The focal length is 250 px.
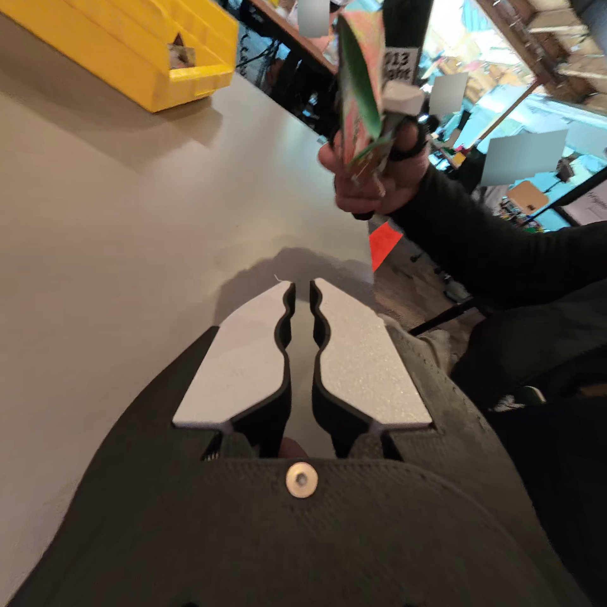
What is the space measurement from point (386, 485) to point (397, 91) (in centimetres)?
22.5

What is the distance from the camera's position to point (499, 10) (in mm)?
4439

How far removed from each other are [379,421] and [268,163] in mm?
444

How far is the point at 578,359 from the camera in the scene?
0.237m

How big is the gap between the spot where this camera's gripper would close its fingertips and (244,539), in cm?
11.3

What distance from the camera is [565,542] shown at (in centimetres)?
18.8

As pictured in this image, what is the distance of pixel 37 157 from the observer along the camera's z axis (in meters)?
0.197

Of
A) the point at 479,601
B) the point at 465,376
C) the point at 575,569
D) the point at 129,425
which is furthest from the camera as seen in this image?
the point at 465,376

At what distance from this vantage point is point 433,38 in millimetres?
4776

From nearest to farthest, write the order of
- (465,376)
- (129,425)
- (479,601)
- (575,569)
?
(479,601) < (129,425) < (575,569) < (465,376)

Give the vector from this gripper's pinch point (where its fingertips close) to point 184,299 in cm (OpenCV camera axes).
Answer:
(-9.1, 0.8, 5.3)

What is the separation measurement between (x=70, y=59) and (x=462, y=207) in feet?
1.645

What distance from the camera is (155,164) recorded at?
0.869 feet

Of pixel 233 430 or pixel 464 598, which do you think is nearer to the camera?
pixel 464 598

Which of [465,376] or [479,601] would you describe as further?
[465,376]

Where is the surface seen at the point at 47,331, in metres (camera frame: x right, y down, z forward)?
(-0.141, 0.015, 0.140)

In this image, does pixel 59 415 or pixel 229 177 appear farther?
pixel 229 177

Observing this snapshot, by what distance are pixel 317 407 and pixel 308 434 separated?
13.1 cm

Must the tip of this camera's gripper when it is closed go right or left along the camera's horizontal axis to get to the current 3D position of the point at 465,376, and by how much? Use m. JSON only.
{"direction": "right", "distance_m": 0.205}

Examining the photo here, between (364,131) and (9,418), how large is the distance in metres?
0.227

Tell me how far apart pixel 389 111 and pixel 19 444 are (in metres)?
0.277

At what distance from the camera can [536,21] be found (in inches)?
169.41

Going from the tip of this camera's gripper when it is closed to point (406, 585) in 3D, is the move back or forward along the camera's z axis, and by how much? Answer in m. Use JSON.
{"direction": "back", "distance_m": 0.105}

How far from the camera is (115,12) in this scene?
0.248m

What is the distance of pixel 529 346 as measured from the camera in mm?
278

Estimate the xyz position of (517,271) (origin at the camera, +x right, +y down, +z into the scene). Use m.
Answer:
(0.308, -0.046, 0.367)

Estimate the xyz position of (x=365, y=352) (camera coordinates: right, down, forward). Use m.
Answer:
(0.020, 0.016, 0.082)
